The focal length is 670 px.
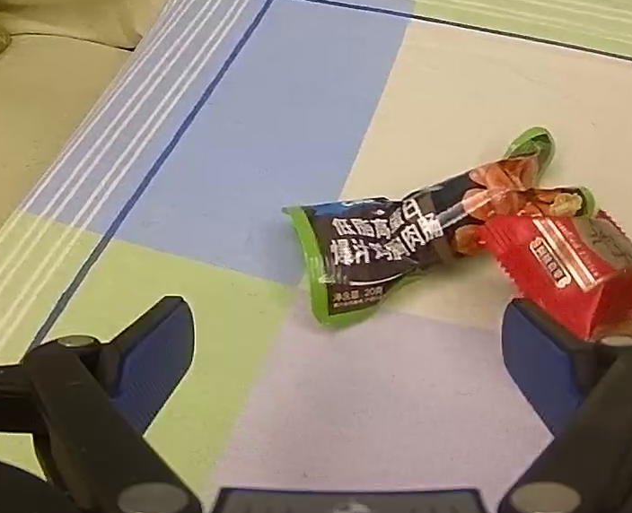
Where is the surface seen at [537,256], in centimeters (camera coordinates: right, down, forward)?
(6.9, 0.1, 20.3)

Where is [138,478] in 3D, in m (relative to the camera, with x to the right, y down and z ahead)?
(-0.019, 0.025, 0.069)

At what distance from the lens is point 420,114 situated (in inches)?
11.24

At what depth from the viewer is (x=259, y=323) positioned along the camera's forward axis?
0.226 meters

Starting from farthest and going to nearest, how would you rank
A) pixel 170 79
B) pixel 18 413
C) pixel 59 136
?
1. pixel 59 136
2. pixel 170 79
3. pixel 18 413

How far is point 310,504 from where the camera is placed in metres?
0.065

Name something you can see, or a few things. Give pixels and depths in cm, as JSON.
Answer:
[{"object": "red pack", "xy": [574, 270], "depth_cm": 19.4}]

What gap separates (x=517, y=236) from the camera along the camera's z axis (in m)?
0.209

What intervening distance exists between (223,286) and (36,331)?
0.229 feet

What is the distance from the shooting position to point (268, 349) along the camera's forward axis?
220 mm

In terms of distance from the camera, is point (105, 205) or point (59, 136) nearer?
point (105, 205)

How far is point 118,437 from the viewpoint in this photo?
7.7 centimetres

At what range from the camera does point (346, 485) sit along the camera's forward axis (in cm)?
19.2

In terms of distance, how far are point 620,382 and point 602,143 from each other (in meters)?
0.214

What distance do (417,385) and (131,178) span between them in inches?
5.56

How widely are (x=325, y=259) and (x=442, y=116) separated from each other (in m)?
0.107

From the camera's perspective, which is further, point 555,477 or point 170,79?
point 170,79

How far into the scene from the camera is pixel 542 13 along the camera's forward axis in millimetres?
331
